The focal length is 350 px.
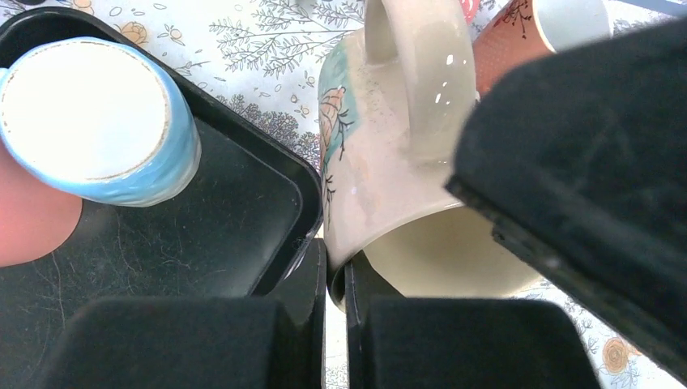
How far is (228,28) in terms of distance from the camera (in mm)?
283

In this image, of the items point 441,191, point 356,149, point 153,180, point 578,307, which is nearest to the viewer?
point 441,191

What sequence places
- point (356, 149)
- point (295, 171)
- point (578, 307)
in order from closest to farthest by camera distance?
point (356, 149)
point (295, 171)
point (578, 307)

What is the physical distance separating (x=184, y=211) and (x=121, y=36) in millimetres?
128

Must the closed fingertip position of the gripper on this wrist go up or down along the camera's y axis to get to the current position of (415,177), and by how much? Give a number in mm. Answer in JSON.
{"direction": "up", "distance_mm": 25}

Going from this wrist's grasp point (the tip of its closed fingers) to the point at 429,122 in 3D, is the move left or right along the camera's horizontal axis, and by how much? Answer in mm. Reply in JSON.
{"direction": "right", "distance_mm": 25}

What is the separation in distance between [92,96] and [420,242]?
6.88 inches

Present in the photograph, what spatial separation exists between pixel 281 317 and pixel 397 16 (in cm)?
7.5

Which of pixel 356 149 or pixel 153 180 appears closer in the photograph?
pixel 356 149

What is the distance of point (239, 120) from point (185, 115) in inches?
2.50

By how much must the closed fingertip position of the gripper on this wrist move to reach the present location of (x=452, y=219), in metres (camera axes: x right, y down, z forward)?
(0.052, -0.009, 0.013)

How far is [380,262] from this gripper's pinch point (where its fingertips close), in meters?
0.020

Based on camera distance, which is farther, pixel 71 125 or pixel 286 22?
pixel 286 22

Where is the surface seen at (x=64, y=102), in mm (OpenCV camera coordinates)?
(-135, -46, 166)

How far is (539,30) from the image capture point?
24.9 cm

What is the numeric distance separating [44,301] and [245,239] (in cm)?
13.6

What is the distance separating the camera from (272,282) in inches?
10.49

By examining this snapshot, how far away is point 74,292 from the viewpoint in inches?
9.31

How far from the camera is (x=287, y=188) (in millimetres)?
286

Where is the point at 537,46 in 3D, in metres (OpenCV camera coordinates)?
(0.144, -0.113, 0.258)

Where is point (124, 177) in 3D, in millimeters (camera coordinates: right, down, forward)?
(-111, -10, 174)

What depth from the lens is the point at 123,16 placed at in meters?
0.259

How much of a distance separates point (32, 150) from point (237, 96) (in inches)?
5.77

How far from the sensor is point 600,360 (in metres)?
0.380

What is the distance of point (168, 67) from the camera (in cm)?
24.7

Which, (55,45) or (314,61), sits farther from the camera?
(314,61)

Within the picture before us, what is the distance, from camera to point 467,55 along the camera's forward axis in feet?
0.278
